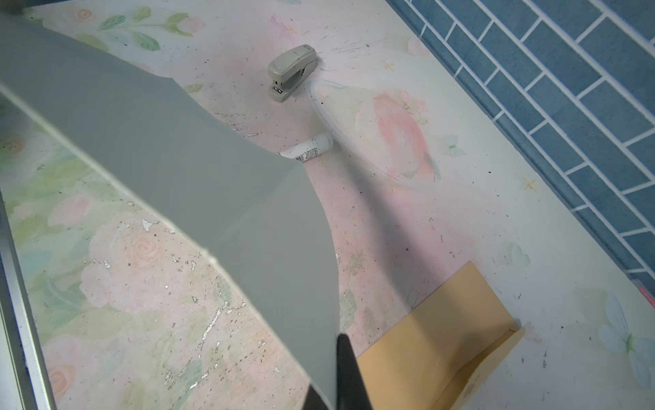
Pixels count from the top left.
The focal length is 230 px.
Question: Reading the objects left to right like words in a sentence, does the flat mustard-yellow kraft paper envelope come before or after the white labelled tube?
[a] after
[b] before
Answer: [a] after

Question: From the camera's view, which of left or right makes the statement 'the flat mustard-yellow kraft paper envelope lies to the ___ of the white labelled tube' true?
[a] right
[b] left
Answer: [a] right

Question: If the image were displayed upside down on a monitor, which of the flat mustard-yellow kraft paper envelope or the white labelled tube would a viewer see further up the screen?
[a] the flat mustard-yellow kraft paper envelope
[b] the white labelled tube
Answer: [a] the flat mustard-yellow kraft paper envelope

